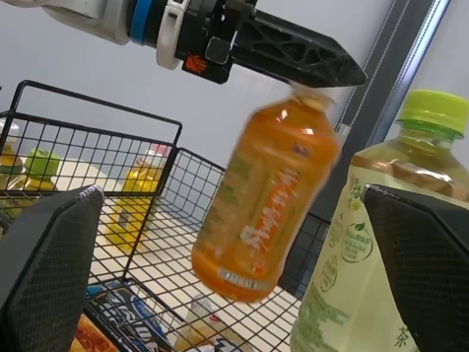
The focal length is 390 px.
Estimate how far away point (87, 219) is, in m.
0.089
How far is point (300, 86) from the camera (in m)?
0.218
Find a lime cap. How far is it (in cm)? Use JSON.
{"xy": [443, 109], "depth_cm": 17.9}
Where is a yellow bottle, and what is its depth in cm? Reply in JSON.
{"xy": [143, 176], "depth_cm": 55.4}
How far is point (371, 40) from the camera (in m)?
0.758
